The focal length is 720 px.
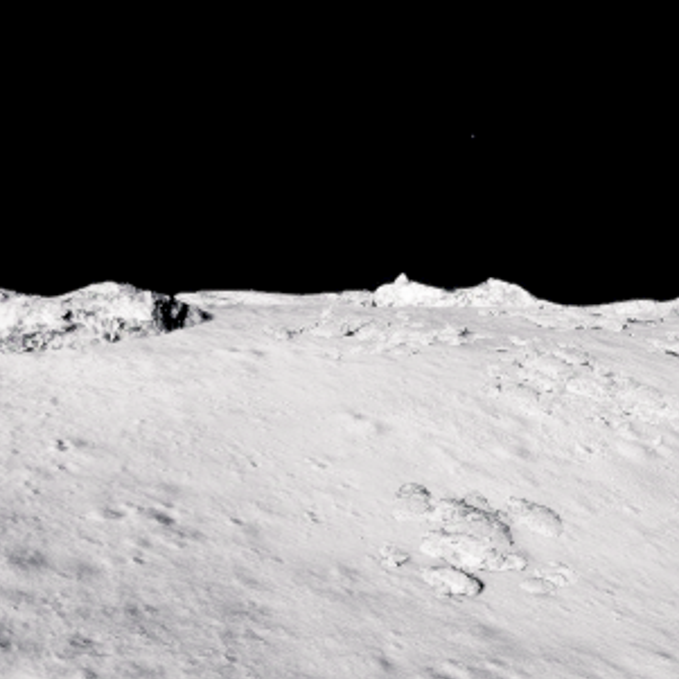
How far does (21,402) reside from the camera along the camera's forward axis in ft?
81.7

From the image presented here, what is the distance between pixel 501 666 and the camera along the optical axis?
40.7ft

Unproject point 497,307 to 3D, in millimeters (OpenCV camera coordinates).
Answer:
(10294, -1883, 45321)

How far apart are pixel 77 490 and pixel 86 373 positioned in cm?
1055

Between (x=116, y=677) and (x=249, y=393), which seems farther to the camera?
(x=249, y=393)

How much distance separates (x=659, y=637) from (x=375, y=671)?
6129 mm

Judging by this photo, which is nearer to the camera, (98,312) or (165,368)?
(165,368)

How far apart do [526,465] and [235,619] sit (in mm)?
11199

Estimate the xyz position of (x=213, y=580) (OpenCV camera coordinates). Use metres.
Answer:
(-2.38, 4.85, 14.83)

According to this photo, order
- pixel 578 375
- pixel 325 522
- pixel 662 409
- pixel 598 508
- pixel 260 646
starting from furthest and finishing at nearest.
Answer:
1. pixel 578 375
2. pixel 662 409
3. pixel 598 508
4. pixel 325 522
5. pixel 260 646

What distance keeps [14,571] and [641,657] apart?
11967 millimetres

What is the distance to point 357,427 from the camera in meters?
23.7

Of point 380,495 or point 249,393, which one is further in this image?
point 249,393

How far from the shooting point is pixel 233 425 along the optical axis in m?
23.5

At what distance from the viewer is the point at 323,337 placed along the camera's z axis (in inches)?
1316

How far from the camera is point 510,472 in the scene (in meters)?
21.1

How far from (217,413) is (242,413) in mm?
770

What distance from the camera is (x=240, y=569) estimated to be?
15325mm

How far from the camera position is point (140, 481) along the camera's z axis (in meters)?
19.4

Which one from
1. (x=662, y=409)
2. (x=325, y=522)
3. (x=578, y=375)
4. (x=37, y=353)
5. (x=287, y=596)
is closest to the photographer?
(x=287, y=596)

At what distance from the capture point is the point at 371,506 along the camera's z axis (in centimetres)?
1873

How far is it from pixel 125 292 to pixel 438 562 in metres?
40.9

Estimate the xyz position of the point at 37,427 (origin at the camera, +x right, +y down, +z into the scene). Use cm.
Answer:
(-842, 265, 2269)
